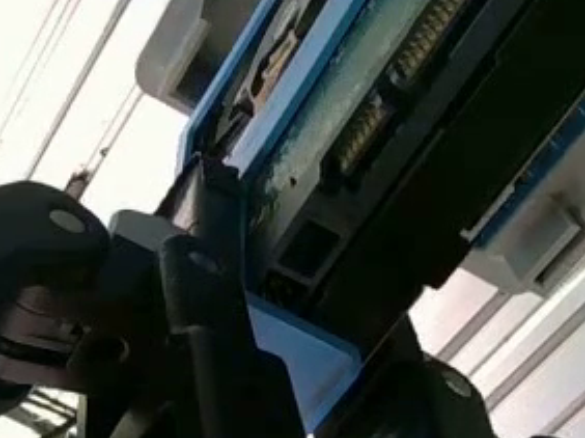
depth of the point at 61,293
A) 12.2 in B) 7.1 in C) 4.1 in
C
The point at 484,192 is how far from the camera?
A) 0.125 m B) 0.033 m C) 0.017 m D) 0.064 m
A
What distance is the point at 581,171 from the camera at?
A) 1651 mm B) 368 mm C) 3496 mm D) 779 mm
B
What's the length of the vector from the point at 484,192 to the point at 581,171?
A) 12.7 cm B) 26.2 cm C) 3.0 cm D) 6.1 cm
B
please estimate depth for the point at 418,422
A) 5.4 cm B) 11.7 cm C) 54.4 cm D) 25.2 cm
B
